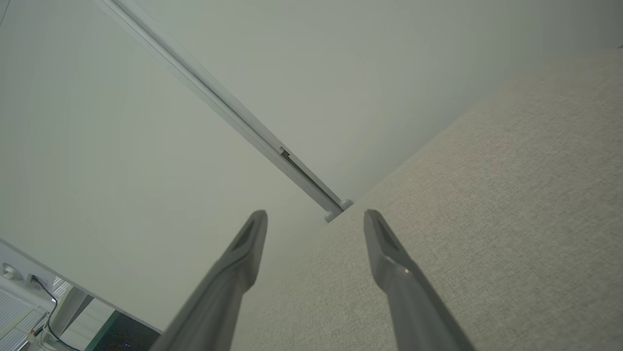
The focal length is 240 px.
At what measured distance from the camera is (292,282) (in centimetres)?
40.6

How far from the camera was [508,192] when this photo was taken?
222 mm

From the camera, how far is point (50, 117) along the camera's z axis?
2.224 ft

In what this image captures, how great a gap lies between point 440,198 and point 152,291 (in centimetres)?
114.9

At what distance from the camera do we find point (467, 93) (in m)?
0.641

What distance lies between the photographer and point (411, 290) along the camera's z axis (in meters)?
0.070

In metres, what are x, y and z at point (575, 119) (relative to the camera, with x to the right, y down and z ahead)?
(0.257, -0.074, 0.220)

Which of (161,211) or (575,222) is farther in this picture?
(161,211)

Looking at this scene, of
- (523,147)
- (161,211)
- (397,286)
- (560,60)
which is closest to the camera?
(397,286)

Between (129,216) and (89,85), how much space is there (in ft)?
1.388

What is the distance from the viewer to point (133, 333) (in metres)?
2.016

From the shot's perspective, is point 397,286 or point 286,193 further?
point 286,193

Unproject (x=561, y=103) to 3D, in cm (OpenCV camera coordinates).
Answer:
(27.1, -9.9, 24.6)

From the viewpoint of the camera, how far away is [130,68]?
0.626 m

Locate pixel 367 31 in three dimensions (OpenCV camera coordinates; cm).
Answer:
(13.9, -40.1, 58.3)

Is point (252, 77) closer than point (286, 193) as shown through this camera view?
Yes

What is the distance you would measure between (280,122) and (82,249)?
911 millimetres

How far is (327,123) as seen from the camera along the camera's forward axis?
2.246 ft

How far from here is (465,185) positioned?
26.9 centimetres

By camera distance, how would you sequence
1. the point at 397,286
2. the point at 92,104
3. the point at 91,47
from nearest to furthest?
the point at 397,286, the point at 91,47, the point at 92,104

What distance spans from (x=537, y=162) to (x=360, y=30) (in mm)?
527

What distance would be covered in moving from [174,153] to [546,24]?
106.4cm

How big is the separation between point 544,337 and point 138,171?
942 mm
